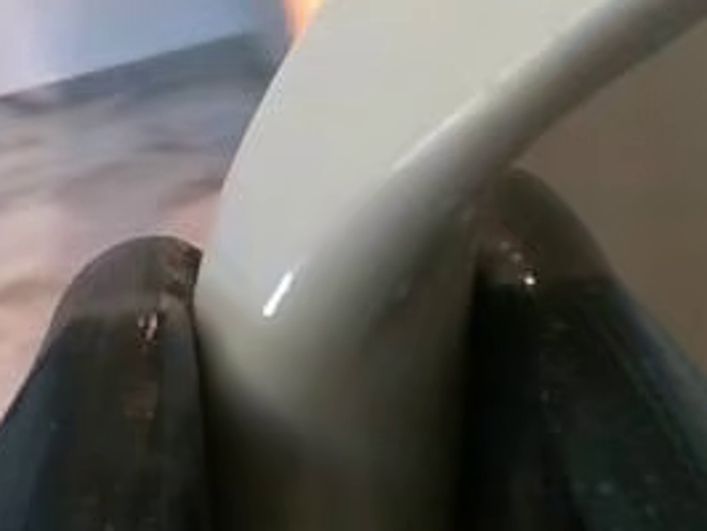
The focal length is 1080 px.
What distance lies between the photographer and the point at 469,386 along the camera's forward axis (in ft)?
0.245

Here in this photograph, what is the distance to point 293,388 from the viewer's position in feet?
0.232

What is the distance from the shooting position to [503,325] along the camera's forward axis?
0.072m

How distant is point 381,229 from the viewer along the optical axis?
0.213ft

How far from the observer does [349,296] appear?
0.067m

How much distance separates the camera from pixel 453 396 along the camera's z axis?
7.4cm

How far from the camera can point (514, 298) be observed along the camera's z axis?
2.85 inches
